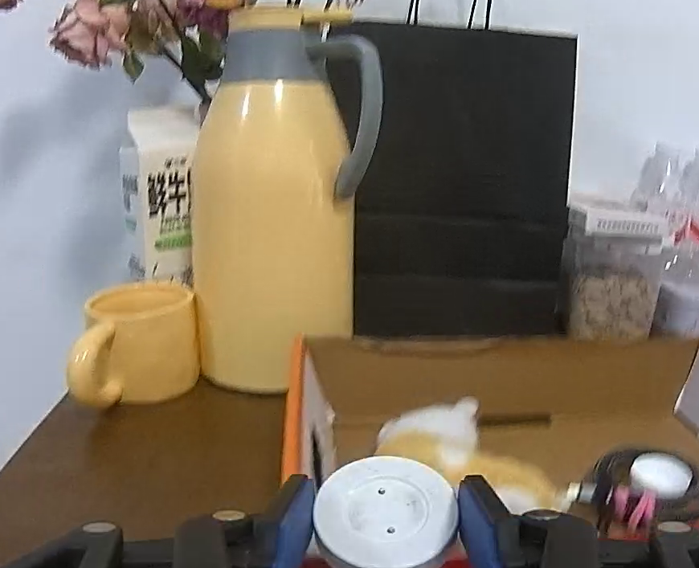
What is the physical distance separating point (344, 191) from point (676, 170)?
0.471 meters

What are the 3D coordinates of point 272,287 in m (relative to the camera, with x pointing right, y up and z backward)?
(-0.060, -0.002, -0.469)

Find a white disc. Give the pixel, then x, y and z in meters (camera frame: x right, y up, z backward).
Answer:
(386, 517), at (0.008, -0.053, -0.129)

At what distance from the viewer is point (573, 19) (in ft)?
2.116

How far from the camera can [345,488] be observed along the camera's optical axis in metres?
0.135

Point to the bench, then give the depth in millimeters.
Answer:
(135, 449), 396 millimeters

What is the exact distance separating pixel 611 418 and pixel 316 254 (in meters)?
0.271

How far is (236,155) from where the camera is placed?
0.448 metres

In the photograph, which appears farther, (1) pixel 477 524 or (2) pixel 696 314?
(2) pixel 696 314

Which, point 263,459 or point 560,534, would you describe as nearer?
point 560,534

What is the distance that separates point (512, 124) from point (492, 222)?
0.336 feet

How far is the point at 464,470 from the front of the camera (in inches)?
11.14

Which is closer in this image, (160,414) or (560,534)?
(560,534)

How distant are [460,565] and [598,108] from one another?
0.631 meters

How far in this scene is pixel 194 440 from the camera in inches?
16.23

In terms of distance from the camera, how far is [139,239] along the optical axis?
1.803 ft

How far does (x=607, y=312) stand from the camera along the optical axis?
604 millimetres

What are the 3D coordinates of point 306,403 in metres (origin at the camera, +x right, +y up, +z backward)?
(-0.025, -0.069, -0.343)

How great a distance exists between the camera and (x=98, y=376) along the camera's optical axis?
43.0cm
